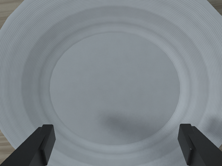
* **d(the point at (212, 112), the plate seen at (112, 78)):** 0.077 m.
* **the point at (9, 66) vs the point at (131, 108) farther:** The point at (131, 108).
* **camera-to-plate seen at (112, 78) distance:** 0.162 m.
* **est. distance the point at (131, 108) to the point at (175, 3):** 0.084 m.
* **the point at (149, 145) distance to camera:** 0.188 m.
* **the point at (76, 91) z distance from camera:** 0.168 m.
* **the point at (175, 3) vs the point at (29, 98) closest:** The point at (175, 3).
